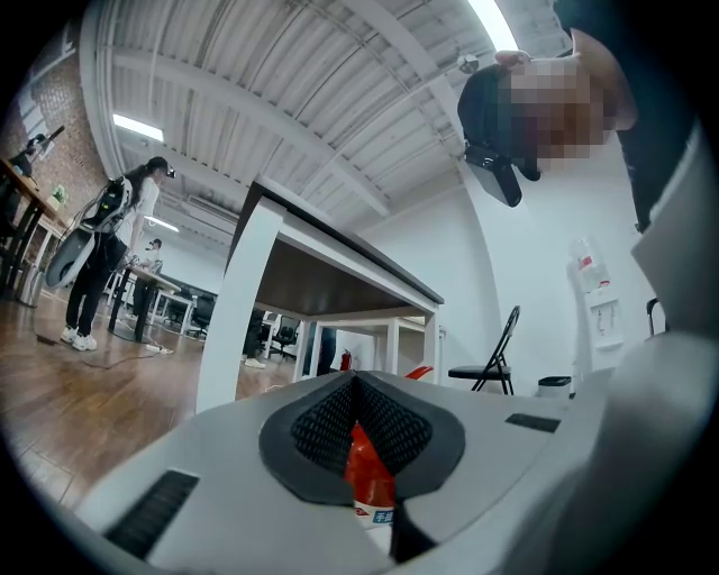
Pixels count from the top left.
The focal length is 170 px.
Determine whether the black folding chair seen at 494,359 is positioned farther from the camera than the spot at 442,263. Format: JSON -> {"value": false}
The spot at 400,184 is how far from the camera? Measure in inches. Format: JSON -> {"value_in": 105.4}
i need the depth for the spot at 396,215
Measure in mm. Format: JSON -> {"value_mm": 2810}
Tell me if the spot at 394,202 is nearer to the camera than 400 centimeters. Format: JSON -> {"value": true}
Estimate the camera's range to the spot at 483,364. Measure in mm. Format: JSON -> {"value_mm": 1372}
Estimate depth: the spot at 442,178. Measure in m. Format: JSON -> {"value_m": 2.339}
